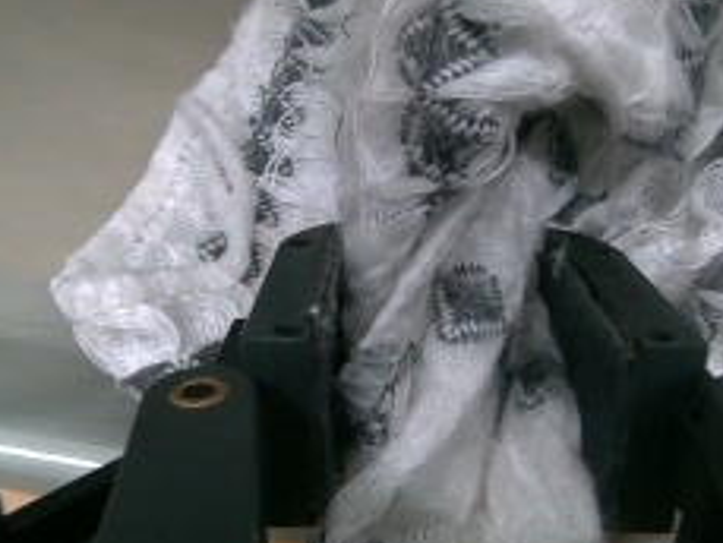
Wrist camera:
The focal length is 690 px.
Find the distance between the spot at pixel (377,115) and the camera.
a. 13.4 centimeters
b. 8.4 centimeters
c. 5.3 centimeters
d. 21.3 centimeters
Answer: b. 8.4 centimeters
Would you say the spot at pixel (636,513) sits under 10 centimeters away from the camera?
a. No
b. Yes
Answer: b. Yes
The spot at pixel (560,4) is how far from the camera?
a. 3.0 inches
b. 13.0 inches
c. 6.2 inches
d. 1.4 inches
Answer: a. 3.0 inches
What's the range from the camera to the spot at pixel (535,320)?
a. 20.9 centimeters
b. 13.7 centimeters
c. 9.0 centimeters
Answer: c. 9.0 centimeters
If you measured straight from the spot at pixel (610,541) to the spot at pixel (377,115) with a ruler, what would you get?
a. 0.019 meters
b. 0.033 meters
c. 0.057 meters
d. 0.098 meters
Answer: c. 0.057 meters
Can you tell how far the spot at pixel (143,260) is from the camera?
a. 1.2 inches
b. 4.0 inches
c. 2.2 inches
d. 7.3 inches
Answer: b. 4.0 inches
